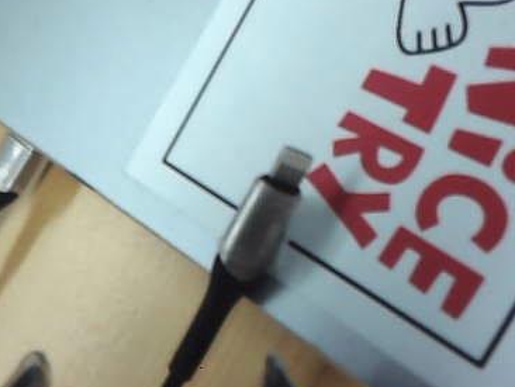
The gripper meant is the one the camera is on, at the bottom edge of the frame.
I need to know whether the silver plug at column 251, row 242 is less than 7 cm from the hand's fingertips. yes
